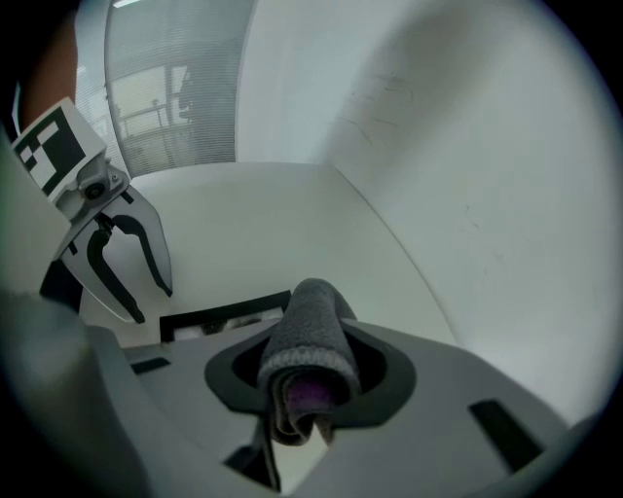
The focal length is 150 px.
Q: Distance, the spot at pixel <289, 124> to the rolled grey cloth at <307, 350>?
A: 0.924 meters.
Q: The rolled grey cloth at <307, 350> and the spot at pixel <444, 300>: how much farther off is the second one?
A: 0.173 meters.
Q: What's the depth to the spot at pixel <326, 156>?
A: 0.472 meters.
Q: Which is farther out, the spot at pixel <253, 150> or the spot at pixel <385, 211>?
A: The spot at pixel <253, 150>.
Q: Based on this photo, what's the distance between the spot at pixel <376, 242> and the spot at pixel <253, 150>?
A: 1.396 meters.
